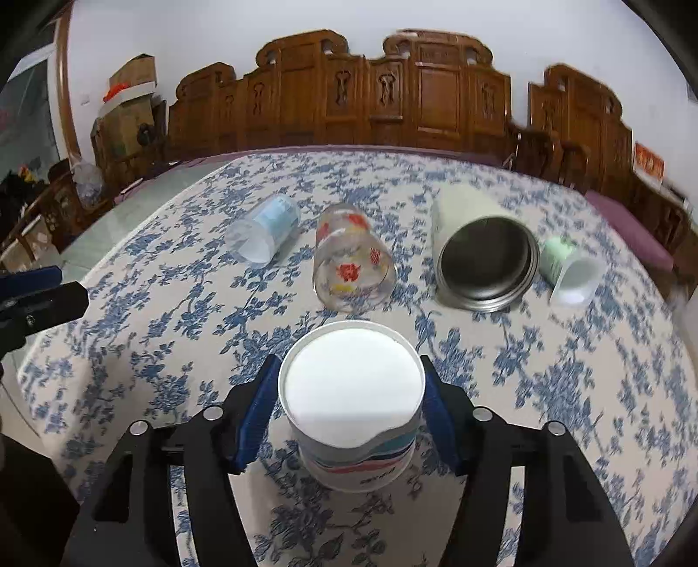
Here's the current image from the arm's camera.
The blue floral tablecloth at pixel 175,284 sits 27.0 cm from the camera.
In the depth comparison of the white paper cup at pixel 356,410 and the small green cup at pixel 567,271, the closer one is the white paper cup.
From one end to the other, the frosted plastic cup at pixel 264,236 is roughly 9.3 cm.
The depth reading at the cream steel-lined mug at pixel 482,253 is 22.5 cm.
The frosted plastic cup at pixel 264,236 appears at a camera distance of 25.9 cm.
